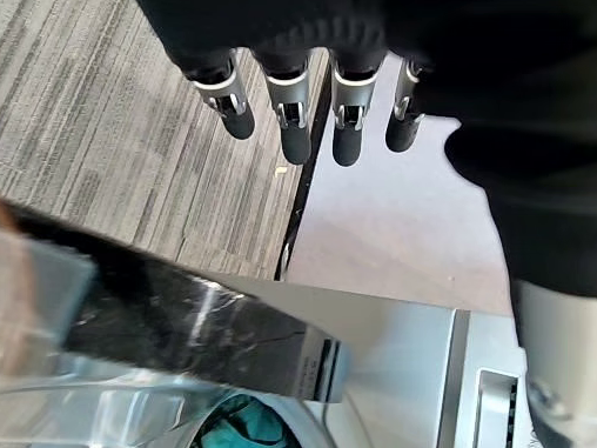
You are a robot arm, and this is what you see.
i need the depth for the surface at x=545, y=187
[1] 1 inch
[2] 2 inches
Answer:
[2]
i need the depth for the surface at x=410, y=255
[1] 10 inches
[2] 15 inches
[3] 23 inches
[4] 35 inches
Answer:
[4]
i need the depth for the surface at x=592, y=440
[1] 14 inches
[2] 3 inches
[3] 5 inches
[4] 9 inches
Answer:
[2]
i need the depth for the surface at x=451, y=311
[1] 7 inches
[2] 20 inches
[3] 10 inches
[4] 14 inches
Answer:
[4]
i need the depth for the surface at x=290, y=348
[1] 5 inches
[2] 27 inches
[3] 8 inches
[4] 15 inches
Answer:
[3]
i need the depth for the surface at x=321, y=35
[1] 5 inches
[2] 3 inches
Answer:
[2]
